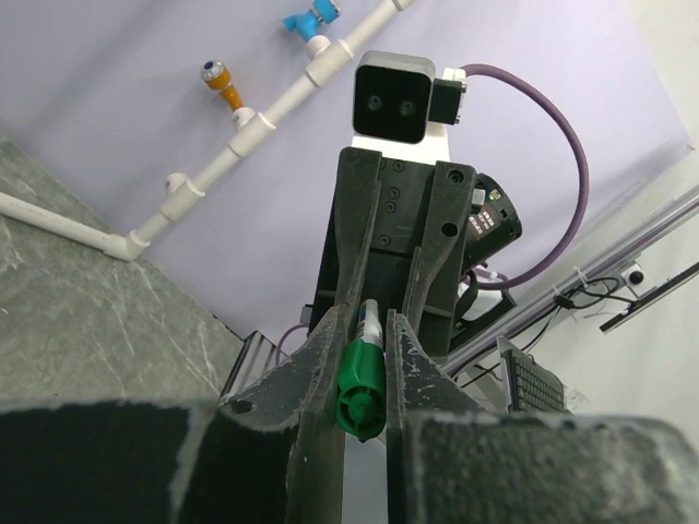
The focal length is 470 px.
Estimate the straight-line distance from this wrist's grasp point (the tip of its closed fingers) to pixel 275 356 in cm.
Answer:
81.3

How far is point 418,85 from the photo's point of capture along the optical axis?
0.246 meters

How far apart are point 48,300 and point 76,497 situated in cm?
69.4

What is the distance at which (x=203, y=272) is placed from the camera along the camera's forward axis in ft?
2.918

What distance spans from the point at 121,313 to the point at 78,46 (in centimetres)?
41.7

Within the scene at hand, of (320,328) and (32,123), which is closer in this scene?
(320,328)

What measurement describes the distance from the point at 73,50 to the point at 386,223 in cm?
74.2

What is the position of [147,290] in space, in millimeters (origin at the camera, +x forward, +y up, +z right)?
(779, -46, -318)

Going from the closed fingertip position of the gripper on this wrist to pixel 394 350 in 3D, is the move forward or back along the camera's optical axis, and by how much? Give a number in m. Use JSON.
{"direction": "back", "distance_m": 0.042}

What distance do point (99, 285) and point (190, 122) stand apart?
294 millimetres

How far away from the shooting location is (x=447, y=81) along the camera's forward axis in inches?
10.10

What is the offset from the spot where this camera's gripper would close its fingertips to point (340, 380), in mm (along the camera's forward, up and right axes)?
(-41, -9, -9)

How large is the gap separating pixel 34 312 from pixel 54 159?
341 mm

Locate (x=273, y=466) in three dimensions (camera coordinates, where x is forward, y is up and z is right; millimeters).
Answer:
(52, -22, -8)

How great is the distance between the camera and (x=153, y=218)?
0.744m

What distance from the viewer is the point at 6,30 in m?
0.749

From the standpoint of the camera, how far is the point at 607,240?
0.909 meters

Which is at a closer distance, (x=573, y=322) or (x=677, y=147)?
(x=677, y=147)

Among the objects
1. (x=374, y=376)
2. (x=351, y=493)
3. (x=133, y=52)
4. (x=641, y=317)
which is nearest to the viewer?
(x=374, y=376)

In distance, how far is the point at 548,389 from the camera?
3.013 feet

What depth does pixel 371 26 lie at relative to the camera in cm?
62.8

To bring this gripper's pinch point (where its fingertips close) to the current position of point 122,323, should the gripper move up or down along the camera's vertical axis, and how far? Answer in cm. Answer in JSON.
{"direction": "down", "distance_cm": 6.9}

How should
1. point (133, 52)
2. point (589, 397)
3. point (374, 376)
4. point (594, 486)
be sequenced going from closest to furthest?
point (594, 486) < point (374, 376) < point (133, 52) < point (589, 397)

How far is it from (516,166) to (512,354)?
1.102ft

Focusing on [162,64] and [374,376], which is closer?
[374,376]

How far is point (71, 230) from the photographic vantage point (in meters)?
0.706

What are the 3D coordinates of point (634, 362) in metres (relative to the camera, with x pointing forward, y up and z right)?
(1.097, -0.249, 0.702)
